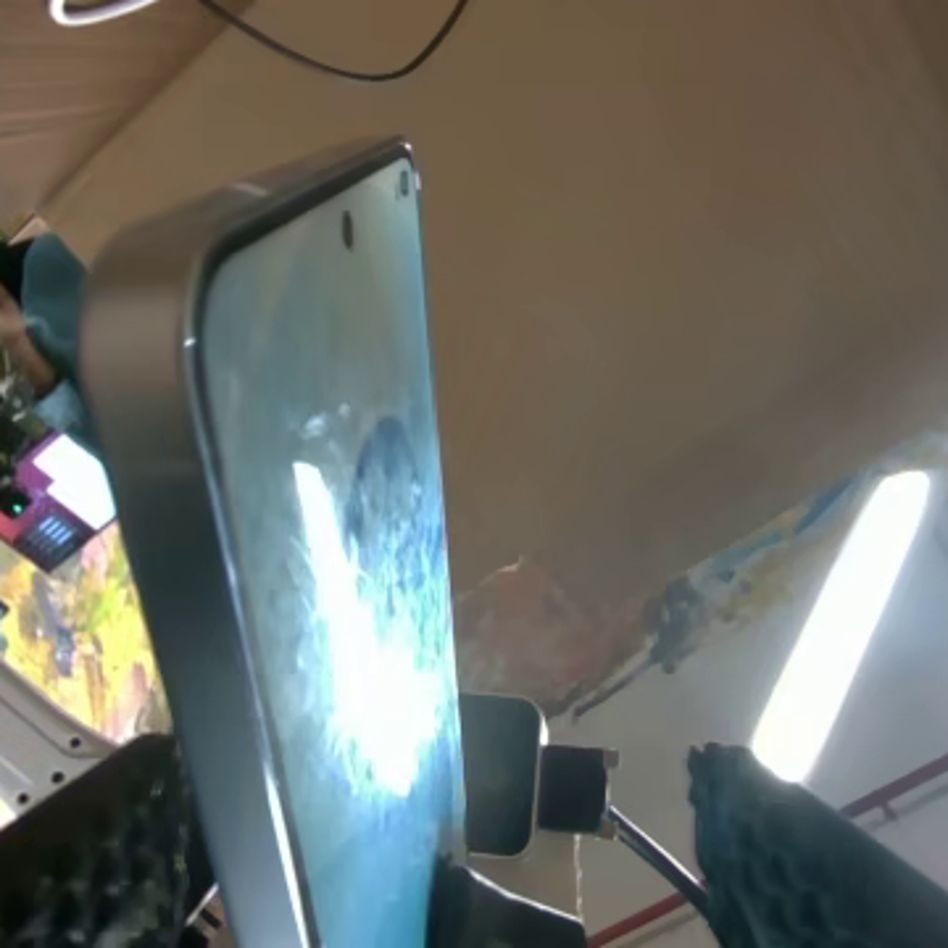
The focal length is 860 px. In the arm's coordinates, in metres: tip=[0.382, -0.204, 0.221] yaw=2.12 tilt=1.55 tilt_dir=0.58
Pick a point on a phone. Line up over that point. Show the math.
Phone: pixel (254, 327)
Where the gripper would land: (390, 725)
Error right in the picture ≈ 0.023 m, after correcting for the viewing angle (in raw pixels, the point is left of the landing spot)
Error up in the picture ≈ 0.011 m
Picture right, in the arm's axes = (cos(yaw), sin(yaw)) = (cos(2.12), sin(2.12)) = (-0.522, 0.853)
Picture up, in the arm's axes = (-sin(yaw), cos(yaw)) = (-0.853, -0.522)
Move = error right × picture right + error up × picture up = 0.023 × (-0.522, 0.853) + 0.011 × (-0.853, -0.522) = (-0.021, 0.014) m
Target = tip + move = (0.382, -0.204) + (-0.021, 0.014) = (0.361, -0.190) m
Distance to move = √((-0.021)² + 0.014²) = 0.025 m
Lined up to begin with (within 0.02 m)? 0.025 ≥ 0.02, so no
